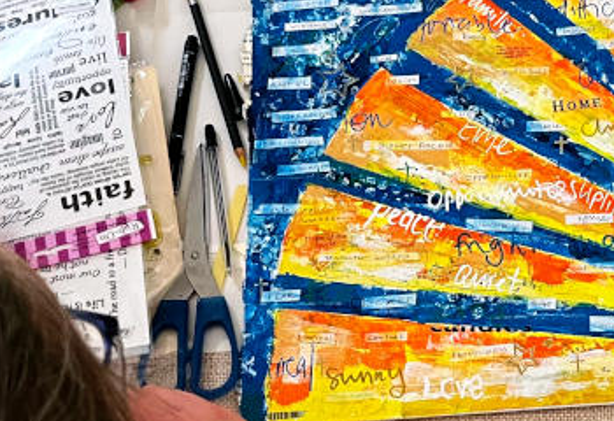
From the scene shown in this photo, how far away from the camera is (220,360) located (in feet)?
2.53

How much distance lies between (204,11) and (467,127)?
0.26 meters

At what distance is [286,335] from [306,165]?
14 cm

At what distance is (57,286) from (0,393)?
0.39 metres

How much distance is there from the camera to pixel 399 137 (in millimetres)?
811

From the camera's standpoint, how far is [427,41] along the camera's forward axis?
839 mm

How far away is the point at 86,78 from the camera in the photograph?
2.82 ft

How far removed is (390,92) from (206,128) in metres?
0.15

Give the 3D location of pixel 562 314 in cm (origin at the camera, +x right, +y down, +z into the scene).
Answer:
(18, 8, 73)

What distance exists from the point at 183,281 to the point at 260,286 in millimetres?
65

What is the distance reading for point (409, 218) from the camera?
2.57 feet

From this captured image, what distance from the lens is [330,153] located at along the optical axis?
0.82 metres

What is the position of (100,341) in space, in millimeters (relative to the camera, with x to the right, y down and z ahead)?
(-144, 92, 716)

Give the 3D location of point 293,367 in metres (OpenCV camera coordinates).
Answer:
(-0.01, 0.12, 0.75)

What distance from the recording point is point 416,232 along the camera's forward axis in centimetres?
78

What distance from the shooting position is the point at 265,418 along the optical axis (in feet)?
2.44

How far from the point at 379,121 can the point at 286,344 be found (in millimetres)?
193

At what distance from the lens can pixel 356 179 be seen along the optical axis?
31.6 inches
